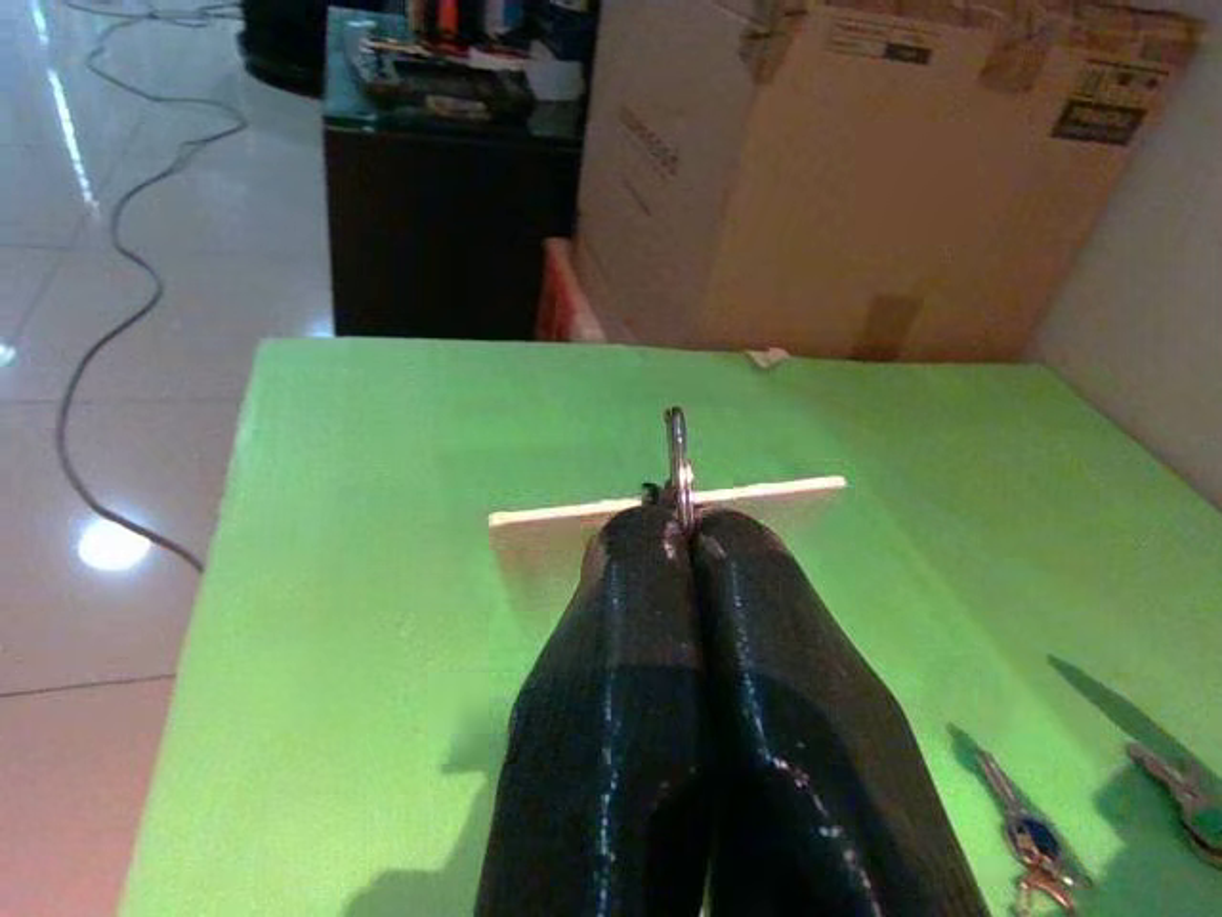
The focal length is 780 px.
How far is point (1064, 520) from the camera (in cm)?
46.9
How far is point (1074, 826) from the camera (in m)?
0.30
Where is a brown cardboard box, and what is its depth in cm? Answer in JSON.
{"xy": [875, 186], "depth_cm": 51.2}
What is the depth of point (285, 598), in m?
0.32
